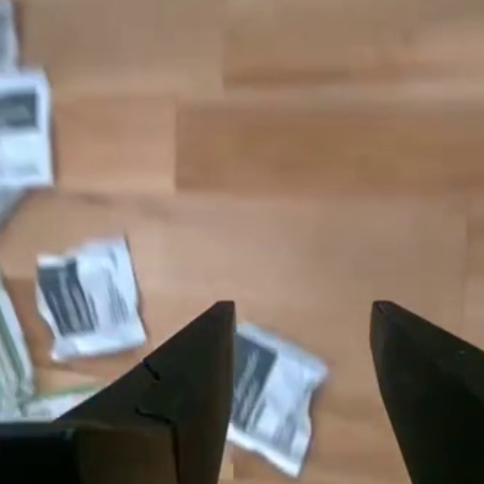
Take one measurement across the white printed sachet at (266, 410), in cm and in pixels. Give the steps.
True span: about 4.8 cm
Edge pixels: (256, 452), (284, 341)
Span in pixels = sqrt((284 - 256)^2 + (452 - 341)^2) = 114 px
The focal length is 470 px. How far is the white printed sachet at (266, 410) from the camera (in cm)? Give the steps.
Distance = focal length * true span / span in pixels = 470 * 4.8 / 114 = 19.8 cm
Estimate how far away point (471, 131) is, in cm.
16.4
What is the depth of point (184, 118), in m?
0.199
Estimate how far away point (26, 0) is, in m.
0.223
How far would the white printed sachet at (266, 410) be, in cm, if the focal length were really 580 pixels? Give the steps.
Distance = focal length * true span / span in pixels = 580 * 4.8 / 114 = 24.4 cm
